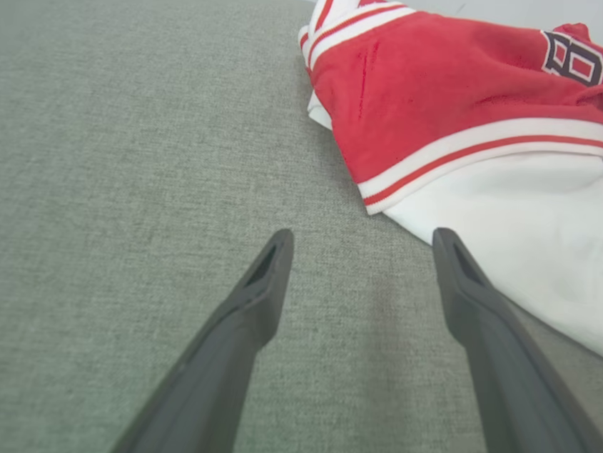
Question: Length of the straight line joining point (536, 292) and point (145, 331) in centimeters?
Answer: roughly 15.6 centimetres

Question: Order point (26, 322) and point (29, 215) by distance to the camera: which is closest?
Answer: The nearer one is point (26, 322).

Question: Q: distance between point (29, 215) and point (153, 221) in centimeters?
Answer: Approximately 4.3 centimetres.

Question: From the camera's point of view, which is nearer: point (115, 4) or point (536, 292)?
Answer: Closer: point (536, 292)

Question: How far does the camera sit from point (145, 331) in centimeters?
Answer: About 12.3 centimetres from the camera.

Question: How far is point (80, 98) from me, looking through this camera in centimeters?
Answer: I'd estimate 18.4 centimetres.

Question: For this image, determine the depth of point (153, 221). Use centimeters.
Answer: Roughly 14.6 centimetres from the viewpoint.

